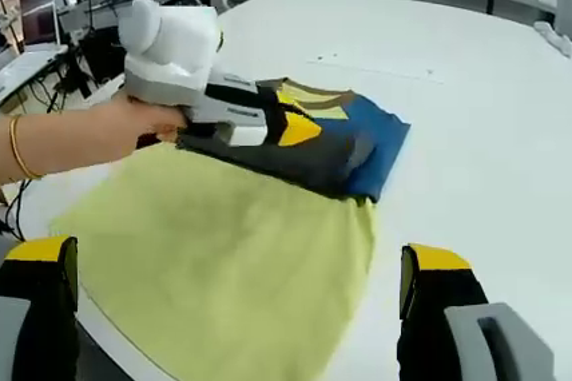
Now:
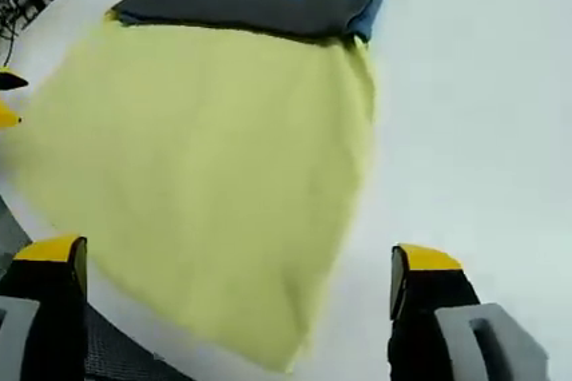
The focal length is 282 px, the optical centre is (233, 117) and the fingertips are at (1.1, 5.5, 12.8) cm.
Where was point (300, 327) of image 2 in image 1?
out of view
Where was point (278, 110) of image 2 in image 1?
[297, 256]
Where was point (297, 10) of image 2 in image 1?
[324, 164]
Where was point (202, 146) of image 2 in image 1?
[235, 276]
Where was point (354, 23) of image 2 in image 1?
[369, 183]
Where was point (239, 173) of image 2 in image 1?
[263, 300]
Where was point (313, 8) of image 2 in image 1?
[338, 164]
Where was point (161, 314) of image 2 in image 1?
out of view
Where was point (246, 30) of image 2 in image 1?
[278, 178]
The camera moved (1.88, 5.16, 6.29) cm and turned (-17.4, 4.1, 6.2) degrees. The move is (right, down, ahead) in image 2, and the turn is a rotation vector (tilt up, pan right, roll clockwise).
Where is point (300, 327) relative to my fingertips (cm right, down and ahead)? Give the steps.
Same point in image 1: out of view, so can't triangulate
Depth ~ 11.5 cm
Right of the camera ~ 3.5 cm
Down from the camera ~ 11.1 cm
Offset = (right, down, depth) - fingertips = (3.5, 11.1, 11.5) - (1.1, 5.5, 12.8) = (2.4, 5.6, -1.3) cm
Would closing now pinch that exact spot? no
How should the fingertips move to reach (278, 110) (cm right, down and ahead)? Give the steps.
Same point in image 1: (297, 256)
Lens distortion: too large to triangulate
Depth ~ 19.9 cm
Right of the camera = (x - centre x) * depth / focal length = (278 - 233) * 19.9 / 282 = 3.2 cm
Down from the camera = (y - centre y) * depth / focal length = (110 - 117) * 19.9 / 282 = -0.5 cm
Offset = (right, down, depth) - fingertips = (3.2, -0.5, 19.9) - (1.1, 5.5, 12.8) = (2.1, -6.0, 7.1) cm
Would closing now pinch that exact spot? no
